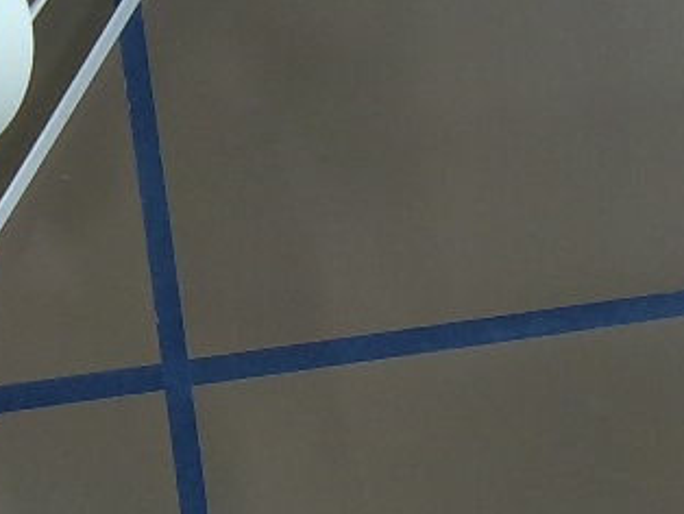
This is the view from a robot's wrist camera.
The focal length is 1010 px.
Estimate the distance that separates pixel <652, 218> and pixel <68, 262>. In centimetres, please. Just the number.
=> 22.2
Camera distance of pixel <175, 404>? In centimetres, please. Just the number.
=> 37.3
Depth of pixel <205, 9> from the viewer? In centimetres, please. Just the number.
=> 38.9
From where this photo was taken, how far away is pixel <652, 218>? In centimetres, please. Just the number.
=> 39.0
